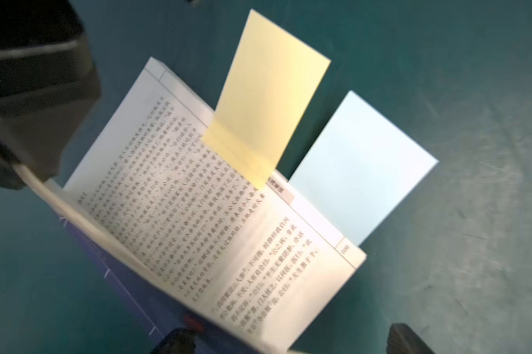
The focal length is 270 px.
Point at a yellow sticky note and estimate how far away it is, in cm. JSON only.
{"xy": [276, 71], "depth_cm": 16.1}
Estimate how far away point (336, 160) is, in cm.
15.1
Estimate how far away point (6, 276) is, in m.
0.218
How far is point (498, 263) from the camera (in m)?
0.131
